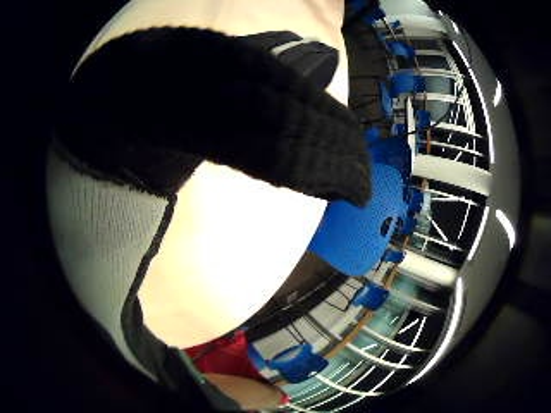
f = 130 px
| depth reading for the surface at (x=197, y=236) | 0.10 metres. |
| camera depth of the surface at (x=185, y=260) | 0.10 metres. |
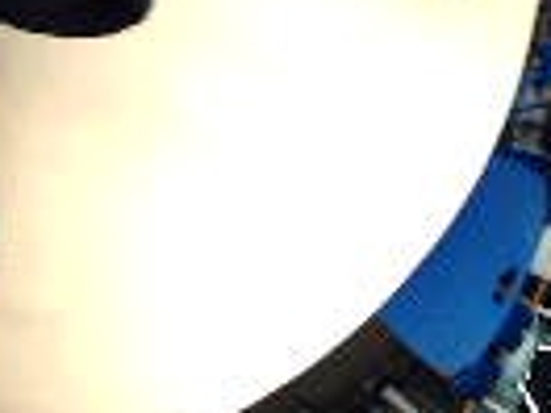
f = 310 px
| depth reading for the surface at (x=52, y=214) | 0.08 metres. |
| camera depth of the surface at (x=260, y=39) | 0.10 metres. |
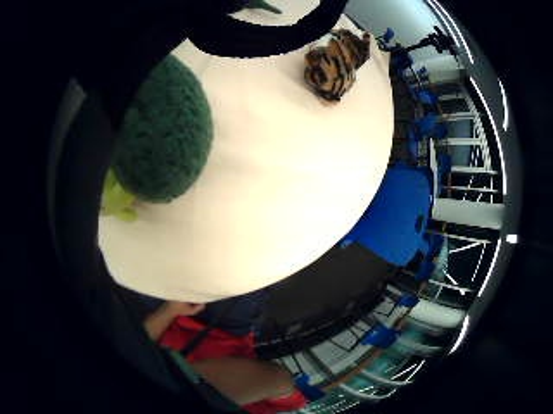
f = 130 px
| depth reading for the surface at (x=289, y=85) | 0.15 metres. |
| camera depth of the surface at (x=270, y=142) | 0.16 metres. |
